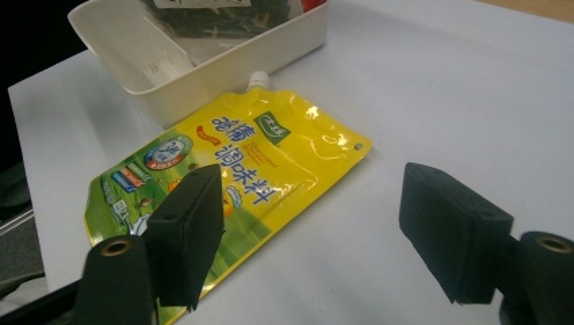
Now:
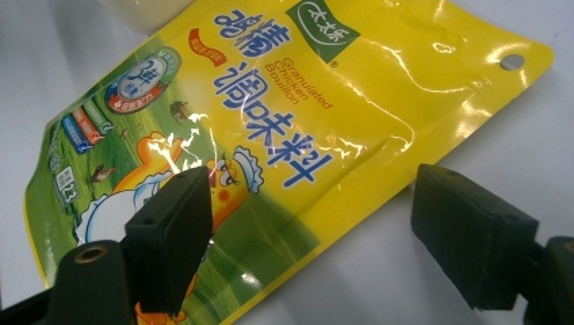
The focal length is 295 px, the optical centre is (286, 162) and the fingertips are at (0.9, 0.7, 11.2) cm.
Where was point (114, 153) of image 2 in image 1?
[153, 191]
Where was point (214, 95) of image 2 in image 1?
[214, 160]
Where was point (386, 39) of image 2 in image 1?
[305, 134]
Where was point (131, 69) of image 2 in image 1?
[160, 146]
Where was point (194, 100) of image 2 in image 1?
[203, 163]
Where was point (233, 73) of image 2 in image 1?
[225, 149]
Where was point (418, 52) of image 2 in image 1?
[319, 140]
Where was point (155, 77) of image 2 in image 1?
[177, 151]
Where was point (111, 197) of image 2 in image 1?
[152, 214]
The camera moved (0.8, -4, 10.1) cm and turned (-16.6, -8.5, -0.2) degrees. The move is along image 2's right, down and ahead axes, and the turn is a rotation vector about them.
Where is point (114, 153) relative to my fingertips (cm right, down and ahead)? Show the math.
In image 1: (153, 191)
Lens distortion: small
Without the rotation = (153, 191) rotated by (16.6, 8.5, 0.2) degrees = (202, 105)
Parallax in x = 202 - 114 = 88 px
Pixels from centre = 202 - 286 = -84 px
Depth = (focal length * move right - pixels from centre * move ahead) / parallax = (295 * 0.8 - (-84) * 10.1) / 88 = (236 - (-848.4)) / 88 = 1084.4 / 88 = 12.3 cm
Right of the camera = (x - centre x) * depth / focal length = (114 - 286) * 12.3 / 295 = -7.2 cm
Down from the camera = (y - centre y) * depth / focal length = (153 - 162) * 12.3 / 295 = -0.4 cm
Offset = (right, down, depth) - fingertips = (-7.2, -0.4, 12.3) - (0.9, 0.7, 11.2) = (-8.1, -1.1, 1.1) cm
Between the fingers? no
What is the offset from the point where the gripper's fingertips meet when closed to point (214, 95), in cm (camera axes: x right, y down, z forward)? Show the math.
In image 1: (214, 160)
Lens distortion: small
Without the rotation = (214, 160) rotated by (16.6, 8.5, 0.2) degrees = (257, 73)
Parallax in x = 257 - 214 = 43 px
Pixels from centre = 257 - 286 = -29 px
Depth = (focal length * move right - pixels from centre * move ahead) / parallax = (295 * 0.8 - (-29) * 10.1) / 43 = (236 - (-292.9)) / 43 = 528.9 / 43 = 12.3 cm
Right of the camera = (x - centre x) * depth / focal length = (214 - 286) * 12.3 / 295 = -3.0 cm
Down from the camera = (y - centre y) * depth / focal length = (95 - 162) * 12.3 / 295 = -2.8 cm
Offset = (right, down, depth) - fingertips = (-3.0, -2.8, 12.3) - (0.9, 0.7, 11.2) = (-3.9, -3.5, 1.1) cm
Between the fingers? no
